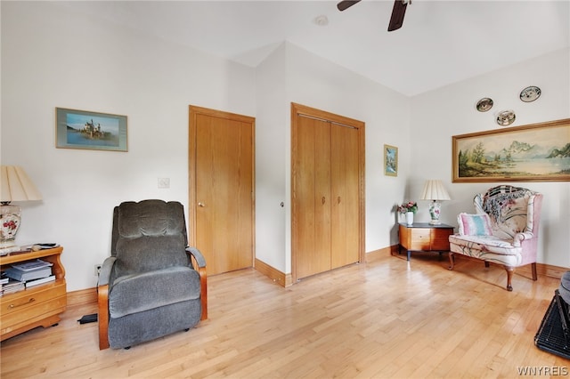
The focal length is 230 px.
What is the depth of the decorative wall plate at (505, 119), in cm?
329.3
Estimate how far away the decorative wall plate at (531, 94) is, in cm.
310.5
